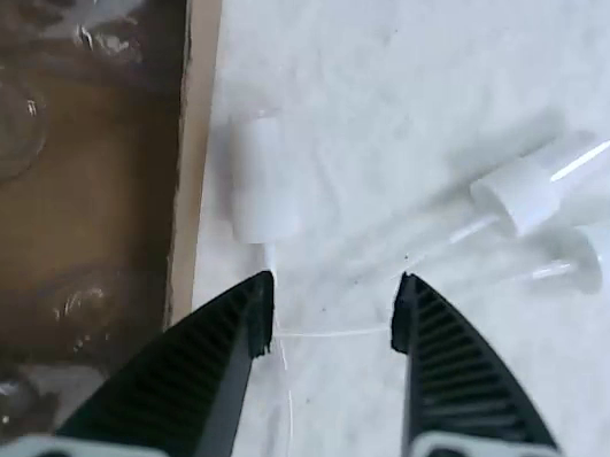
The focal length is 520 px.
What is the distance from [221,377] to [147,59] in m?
0.121

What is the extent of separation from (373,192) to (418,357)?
0.289ft

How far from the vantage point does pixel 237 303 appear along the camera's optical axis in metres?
0.124

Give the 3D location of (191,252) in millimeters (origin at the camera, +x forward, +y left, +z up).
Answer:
(180, 40, -8)

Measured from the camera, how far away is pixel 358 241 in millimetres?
187

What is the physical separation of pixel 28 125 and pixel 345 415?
0.501ft

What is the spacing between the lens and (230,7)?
0.178 meters

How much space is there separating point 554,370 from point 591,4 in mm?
130

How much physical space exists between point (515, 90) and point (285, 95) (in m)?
0.080

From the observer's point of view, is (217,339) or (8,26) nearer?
(217,339)

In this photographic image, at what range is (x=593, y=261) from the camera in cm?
18.5

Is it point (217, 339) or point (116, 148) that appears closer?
point (217, 339)

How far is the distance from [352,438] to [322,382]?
0.024m

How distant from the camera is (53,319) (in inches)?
7.27

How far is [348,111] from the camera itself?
18.2 cm

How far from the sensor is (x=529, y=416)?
0.089 metres

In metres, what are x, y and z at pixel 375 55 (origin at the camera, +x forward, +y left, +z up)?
(0.180, -0.024, 0.060)

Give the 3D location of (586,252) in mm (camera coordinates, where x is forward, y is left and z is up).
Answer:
(185, -100, -8)

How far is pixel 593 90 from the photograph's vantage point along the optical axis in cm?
18.2

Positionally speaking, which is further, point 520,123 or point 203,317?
point 520,123

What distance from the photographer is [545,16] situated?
179mm
